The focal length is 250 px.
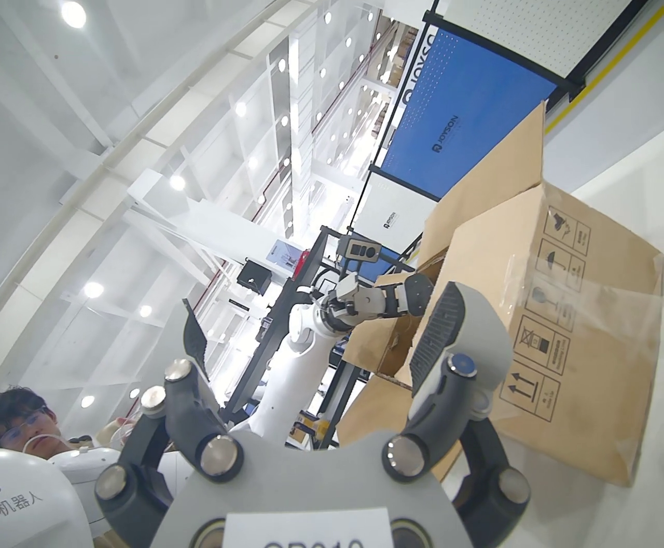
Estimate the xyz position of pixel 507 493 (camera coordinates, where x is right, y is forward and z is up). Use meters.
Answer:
(0.048, 0.061, -0.057)

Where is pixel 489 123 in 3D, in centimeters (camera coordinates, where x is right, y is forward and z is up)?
(146.2, 207.2, 134.1)

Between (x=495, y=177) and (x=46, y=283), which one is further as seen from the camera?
(x=46, y=283)

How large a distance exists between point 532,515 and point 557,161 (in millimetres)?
1994

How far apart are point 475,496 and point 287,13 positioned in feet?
18.91

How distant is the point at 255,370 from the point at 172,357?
2.799 feet

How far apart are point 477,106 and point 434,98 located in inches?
14.57

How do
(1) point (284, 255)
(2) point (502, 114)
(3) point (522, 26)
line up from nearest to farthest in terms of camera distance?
(3) point (522, 26)
(2) point (502, 114)
(1) point (284, 255)

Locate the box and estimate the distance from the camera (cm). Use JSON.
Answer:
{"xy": [561, 322], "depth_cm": 20.0}

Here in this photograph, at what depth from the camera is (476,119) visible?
6.853ft

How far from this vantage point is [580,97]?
1400 millimetres

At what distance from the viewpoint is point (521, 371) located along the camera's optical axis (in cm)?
18.7

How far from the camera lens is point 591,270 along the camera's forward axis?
0.713ft

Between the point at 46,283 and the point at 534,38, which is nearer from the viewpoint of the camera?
the point at 534,38

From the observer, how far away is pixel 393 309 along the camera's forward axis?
1.177ft

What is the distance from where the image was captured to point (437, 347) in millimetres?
85

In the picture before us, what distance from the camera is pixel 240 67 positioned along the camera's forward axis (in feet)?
11.28

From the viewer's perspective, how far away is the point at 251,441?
0.06 metres
